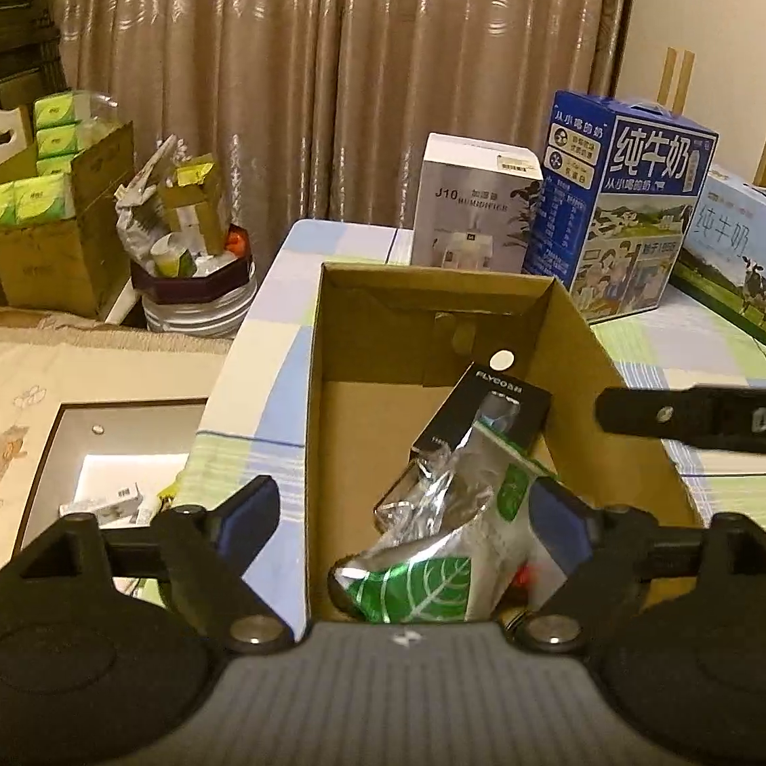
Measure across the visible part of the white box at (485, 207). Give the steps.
Physical size ≈ 13.1 cm
Edges: (418, 198), (534, 215)
Apparent size = √((534 - 418)² + (215 - 198)²) = 117 px
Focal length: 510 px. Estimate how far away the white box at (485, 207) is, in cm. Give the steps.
Depth = focal length · physical size / apparent size = 510 · 13.1 / 117 = 57.1 cm
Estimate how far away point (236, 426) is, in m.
0.432
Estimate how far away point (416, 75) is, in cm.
134.4
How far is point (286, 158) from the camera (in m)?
1.543
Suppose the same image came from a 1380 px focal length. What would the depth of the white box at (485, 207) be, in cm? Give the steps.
Depth = focal length · physical size / apparent size = 1380 · 13.1 / 117 = 154.5 cm
